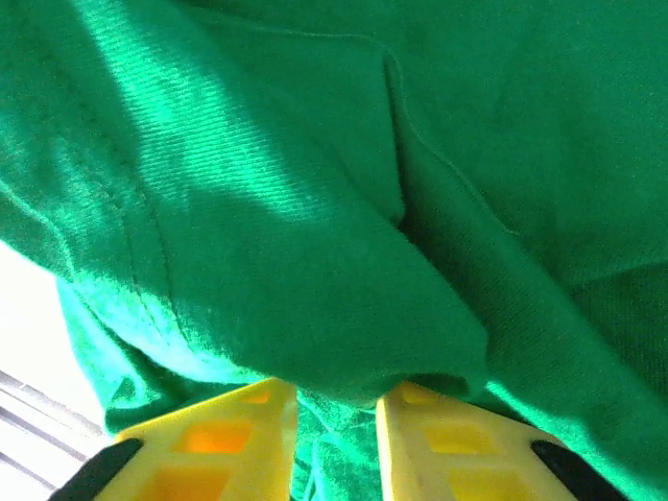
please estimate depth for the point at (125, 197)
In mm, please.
75
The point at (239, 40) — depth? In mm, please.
87
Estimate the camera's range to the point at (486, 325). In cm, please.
8.4
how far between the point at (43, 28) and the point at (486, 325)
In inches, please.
3.9
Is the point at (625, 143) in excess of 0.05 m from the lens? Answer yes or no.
Yes.
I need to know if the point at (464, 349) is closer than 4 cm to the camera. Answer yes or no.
No.
